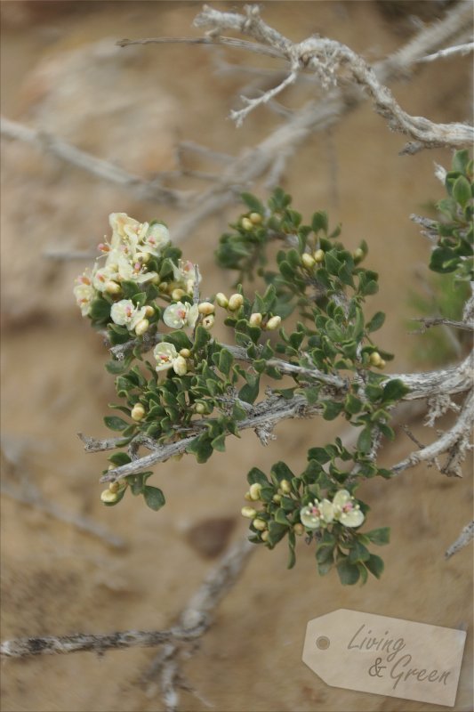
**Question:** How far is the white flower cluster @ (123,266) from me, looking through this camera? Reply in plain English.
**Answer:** Approximately 292 millimeters.

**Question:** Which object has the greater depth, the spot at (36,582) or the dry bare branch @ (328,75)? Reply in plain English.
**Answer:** The spot at (36,582) is the farther one.

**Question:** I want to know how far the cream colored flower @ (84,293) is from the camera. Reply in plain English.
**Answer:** Roughly 300 millimeters.

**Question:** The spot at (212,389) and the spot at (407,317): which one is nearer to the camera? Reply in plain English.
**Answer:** It's the spot at (212,389).

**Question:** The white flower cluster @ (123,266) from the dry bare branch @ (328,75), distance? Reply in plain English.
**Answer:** Looks like 79 millimeters.

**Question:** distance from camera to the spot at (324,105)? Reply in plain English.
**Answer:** Close to 420 millimeters.

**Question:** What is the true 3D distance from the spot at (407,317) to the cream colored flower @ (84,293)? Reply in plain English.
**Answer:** My estimate is 161 millimeters.

